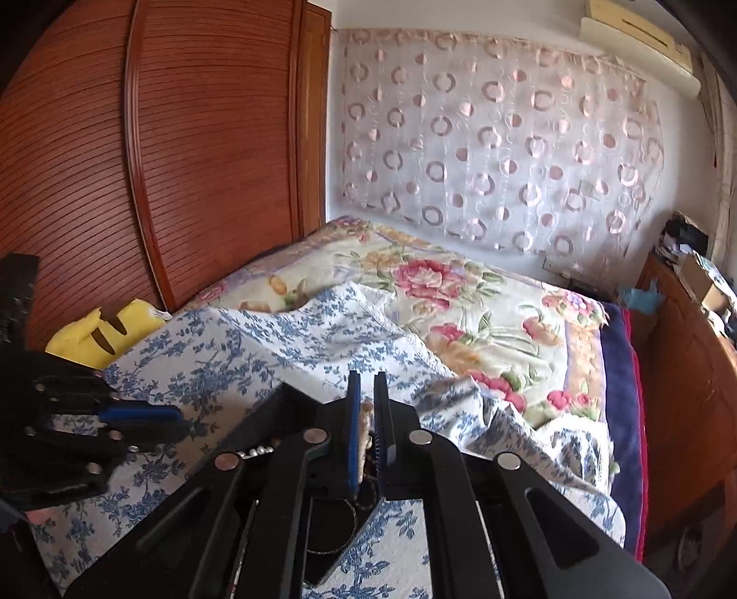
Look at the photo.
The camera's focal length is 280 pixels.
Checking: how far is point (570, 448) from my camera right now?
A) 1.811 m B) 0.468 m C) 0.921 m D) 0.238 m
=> B) 0.468 m
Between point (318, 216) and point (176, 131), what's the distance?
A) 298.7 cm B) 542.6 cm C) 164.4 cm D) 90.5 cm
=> C) 164.4 cm
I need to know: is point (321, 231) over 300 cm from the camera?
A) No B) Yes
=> A) No
